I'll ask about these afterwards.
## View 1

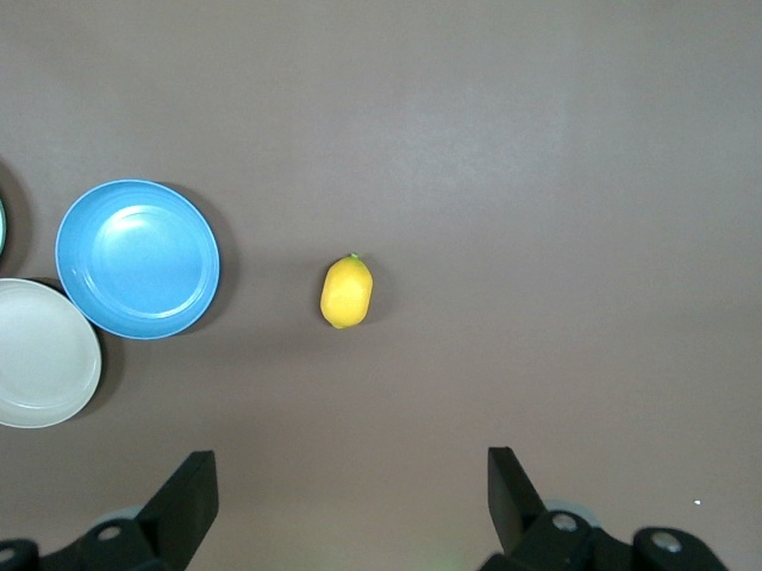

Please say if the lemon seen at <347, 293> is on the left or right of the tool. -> left
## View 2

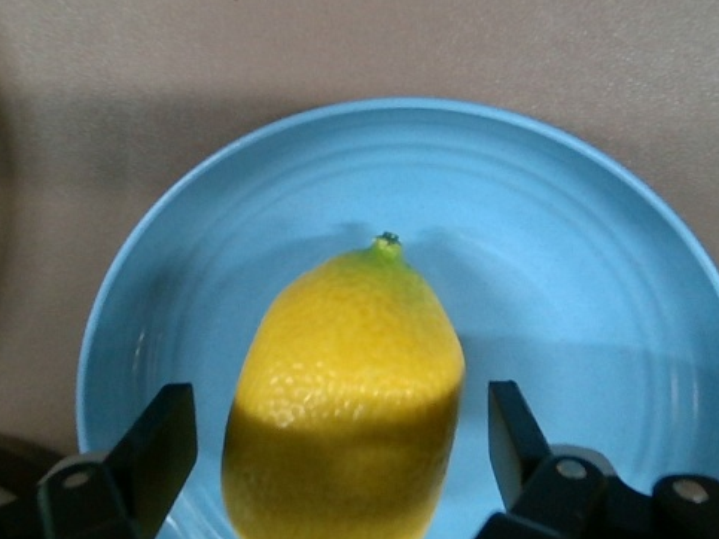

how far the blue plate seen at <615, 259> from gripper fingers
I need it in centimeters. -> 8.9
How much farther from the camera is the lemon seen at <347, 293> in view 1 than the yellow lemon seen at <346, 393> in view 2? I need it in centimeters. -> 39.0
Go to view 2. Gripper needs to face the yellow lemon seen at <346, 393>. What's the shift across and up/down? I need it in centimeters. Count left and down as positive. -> [-0.3, -1.7]
